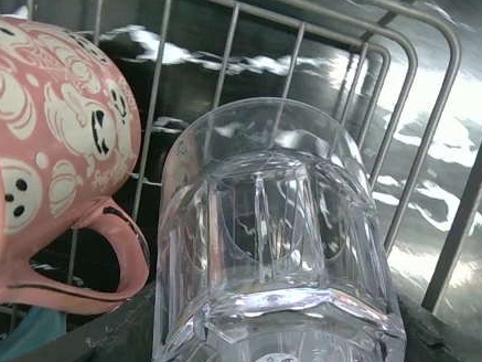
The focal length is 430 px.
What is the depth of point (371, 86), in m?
0.22
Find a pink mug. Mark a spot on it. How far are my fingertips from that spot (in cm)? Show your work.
Where the fingertips would meet: pixel (281, 295), depth ≈ 14.9 cm
Pink mug: pixel (36, 125), depth ≈ 12.8 cm
Ahead = object depth - fingertip depth = 12.8 - 14.9 = -2.1 cm
Right of the fingertips ≈ -7.3 cm
Down from the fingertips ≈ -5.4 cm
Distance = √(ahead² + right² + down²) = √((-2.1)² + (-7.3)² + (-5.4)²) = 9.3 cm
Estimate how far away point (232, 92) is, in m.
0.22
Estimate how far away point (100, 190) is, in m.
0.17
